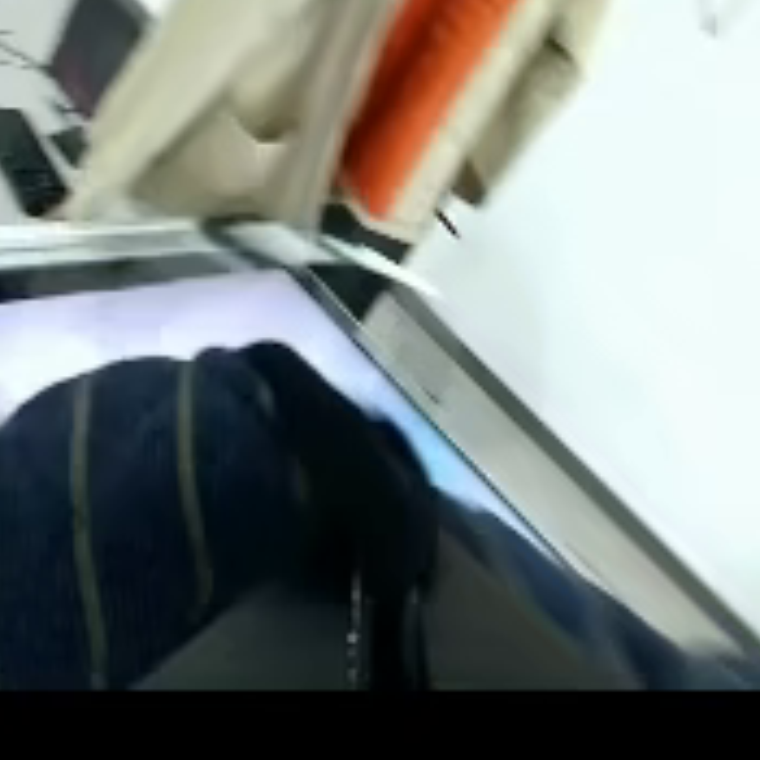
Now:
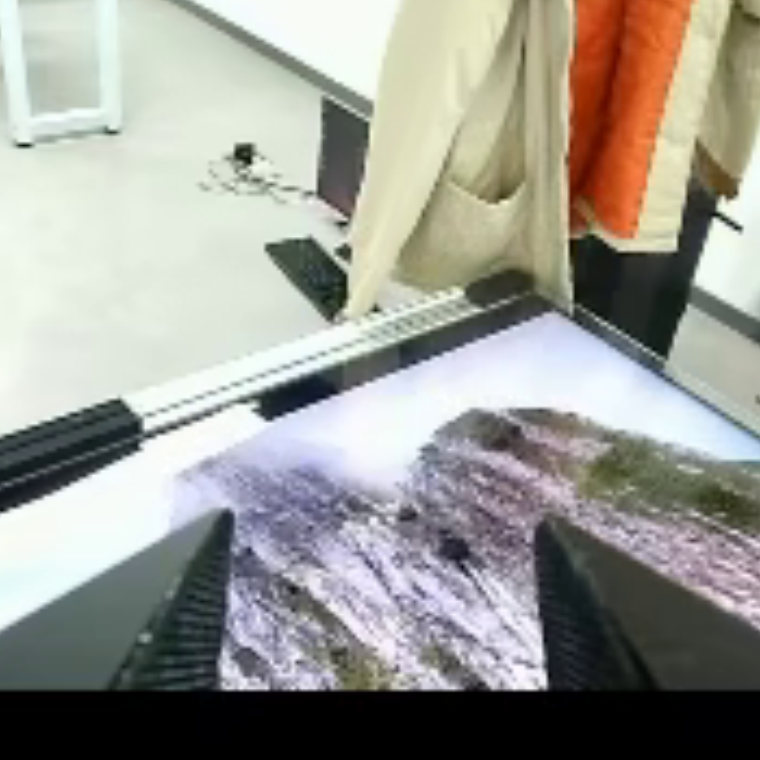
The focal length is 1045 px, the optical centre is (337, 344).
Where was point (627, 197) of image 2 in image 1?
[389, 177]
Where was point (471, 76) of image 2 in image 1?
[285, 4]
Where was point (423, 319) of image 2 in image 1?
[157, 242]
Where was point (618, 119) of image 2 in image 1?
[405, 99]
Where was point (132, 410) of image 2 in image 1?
out of view
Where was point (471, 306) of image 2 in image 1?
[208, 242]
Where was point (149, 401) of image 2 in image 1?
out of view
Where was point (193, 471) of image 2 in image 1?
out of view
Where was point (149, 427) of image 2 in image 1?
out of view
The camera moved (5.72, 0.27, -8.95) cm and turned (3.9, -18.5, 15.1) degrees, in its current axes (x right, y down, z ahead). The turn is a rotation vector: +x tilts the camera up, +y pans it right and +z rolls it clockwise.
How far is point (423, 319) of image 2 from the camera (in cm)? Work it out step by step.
Same point in image 1: (157, 242)
Lens distortion: small
Corrected for the turn = (157, 242) rotated by (-3.9, 18.5, -15.1) degrees = (483, 319)
Parallax in x = 483 - 423 = 60 px
Pixels from centre = 483 - 337 = 146 px
Depth = (focal length * move right - pixels from centre * move ahead) / parallax = (1045 * 5.72 - 146 * (-8.95)) / 60 = (5977.4 - (-1306.7)) / 60 = 7284.1 / 60 = 121.4 cm
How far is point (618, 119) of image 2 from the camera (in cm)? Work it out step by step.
Same point in image 1: (405, 99)
Lens distortion: small
Corrected for the turn = (405, 99) rotated by (-3.9, 18.5, -15.1) degrees = (693, 103)
Parallax in x = 693 - 618 = 75 px
Pixels from centre = 693 - 337 = 356 px
Depth = (focal length * move right - pixels from centre * move ahead) / parallax = (1045 * 5.72 - 356 * (-8.95)) / 75 = (5977.4 - (-3186.2)) / 75 = 9163.6 / 75 = 122.2 cm
